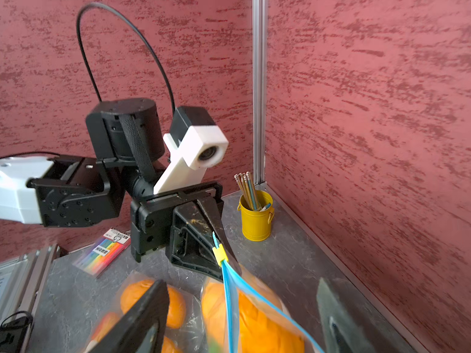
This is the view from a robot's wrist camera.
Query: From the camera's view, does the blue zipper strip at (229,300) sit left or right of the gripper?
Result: left
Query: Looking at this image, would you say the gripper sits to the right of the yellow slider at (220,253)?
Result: yep
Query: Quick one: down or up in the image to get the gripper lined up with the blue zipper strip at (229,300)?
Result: down
